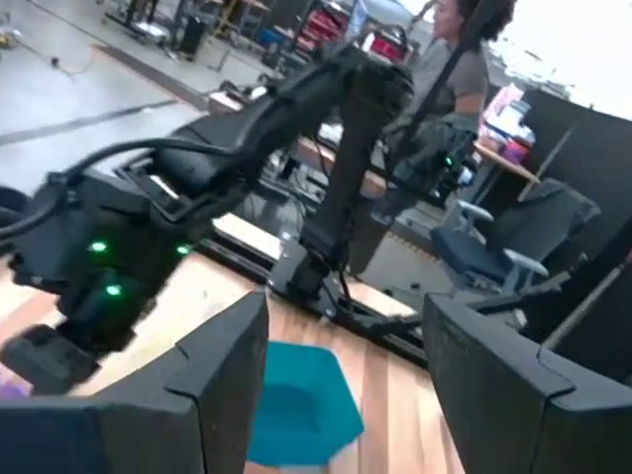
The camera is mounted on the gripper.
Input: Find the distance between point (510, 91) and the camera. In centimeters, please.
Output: It's 442.4 cm away.
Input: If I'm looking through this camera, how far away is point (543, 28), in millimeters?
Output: That's 4457 mm.
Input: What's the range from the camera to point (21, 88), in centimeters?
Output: Roughly 304.4 cm.
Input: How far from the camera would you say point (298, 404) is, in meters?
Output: Close to 0.538 m.
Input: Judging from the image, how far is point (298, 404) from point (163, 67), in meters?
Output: 5.271 m or so.
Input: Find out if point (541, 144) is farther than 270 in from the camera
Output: nope
